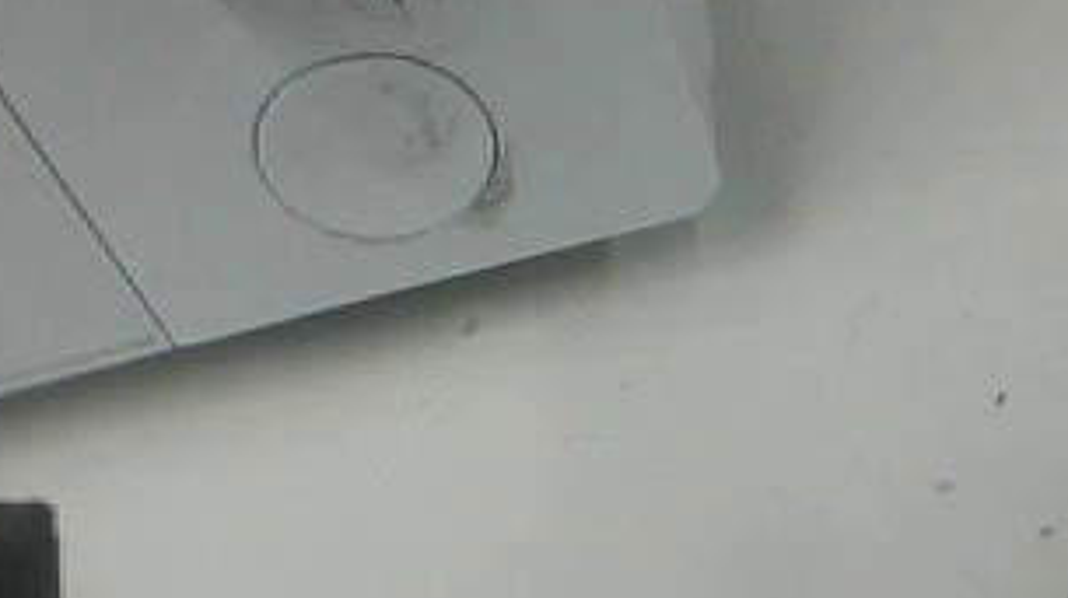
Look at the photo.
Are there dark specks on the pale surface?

Yes, a few small dark specks are scattered on the pale surface.

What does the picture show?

A blurry close-up of the corner of a smudged grey panel with a round outline, above a pale, speckled surface, with a dark object at the lower left edge.

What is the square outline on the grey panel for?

The outline on the grey panel is round, not square, and its purpose isn't clear from the photo.

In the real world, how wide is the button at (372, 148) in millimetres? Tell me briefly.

I'd say 36mm.

